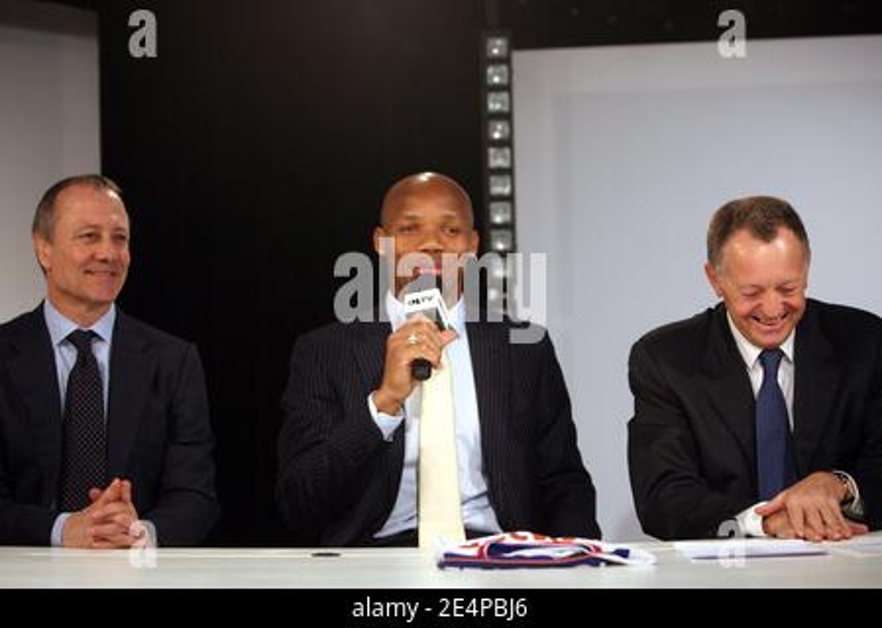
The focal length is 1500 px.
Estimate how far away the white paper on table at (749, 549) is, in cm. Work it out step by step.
Edges: (676, 551), (823, 546)
Actual size ≈ 24.9 cm
Size in the image = √((823 - 676)² + (551 - 546)²) = 147 px
Depth = focal length × actual size / size in the image = 1500 × 24.9 / 147 = 254.1 cm
